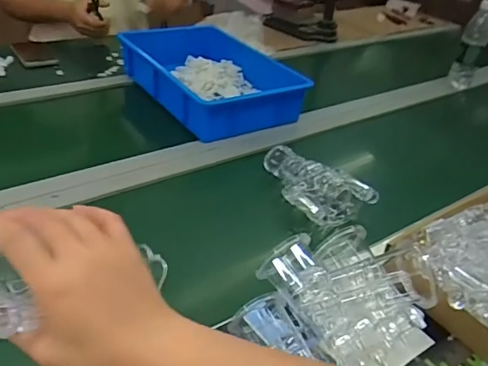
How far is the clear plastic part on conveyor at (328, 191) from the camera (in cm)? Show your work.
Edge pixels: (263, 157), (358, 212)
True span ≈ 18.4 cm
Apparent span = √((358 - 263)² + (212 - 157)²) = 110 px
Focal length ≈ 470 px
Distance = focal length · true span / apparent span = 470 · 18.4 / 110 = 78.6 cm
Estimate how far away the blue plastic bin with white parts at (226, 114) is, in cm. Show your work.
Edge pixels: (120, 33), (289, 123)
True span ≈ 43.3 cm
Apparent span = √((289 - 120)² + (123 - 33)²) = 191 px
Distance = focal length · true span / apparent span = 470 · 43.3 / 191 = 106.5 cm
